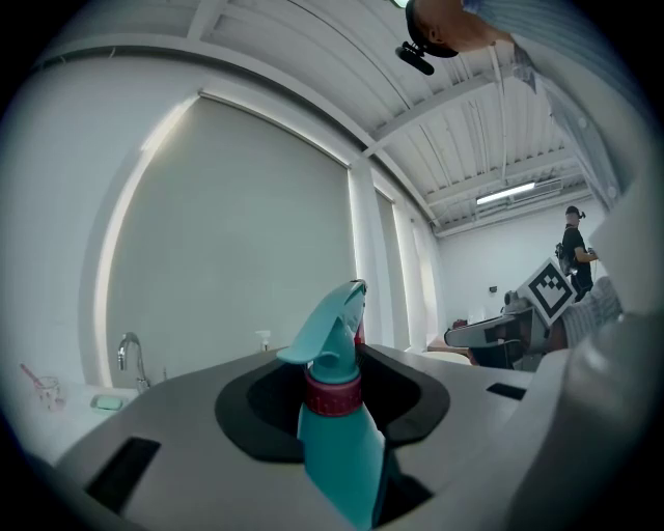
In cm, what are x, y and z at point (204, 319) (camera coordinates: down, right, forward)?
(23.3, -55.4, 54.8)

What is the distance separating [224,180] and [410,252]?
2146mm

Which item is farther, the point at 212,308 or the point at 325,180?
the point at 325,180

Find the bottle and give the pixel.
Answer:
[338,416]

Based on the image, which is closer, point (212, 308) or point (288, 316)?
point (212, 308)

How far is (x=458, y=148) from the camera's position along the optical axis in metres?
1.465

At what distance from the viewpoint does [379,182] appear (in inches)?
71.13

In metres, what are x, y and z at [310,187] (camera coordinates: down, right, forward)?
(-0.625, -0.174, 1.150)

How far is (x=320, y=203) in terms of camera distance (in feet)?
3.873

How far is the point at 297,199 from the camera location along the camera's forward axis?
1.037 metres

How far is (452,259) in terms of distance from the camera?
3.268 meters

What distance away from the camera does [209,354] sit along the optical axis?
52.1 centimetres

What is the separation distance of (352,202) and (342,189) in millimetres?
162

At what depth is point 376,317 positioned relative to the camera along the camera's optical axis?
1.199 metres

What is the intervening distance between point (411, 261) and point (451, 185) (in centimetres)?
170.0

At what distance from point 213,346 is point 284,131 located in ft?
5.293

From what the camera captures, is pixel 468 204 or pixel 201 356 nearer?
pixel 201 356

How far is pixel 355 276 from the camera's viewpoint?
129.8 centimetres
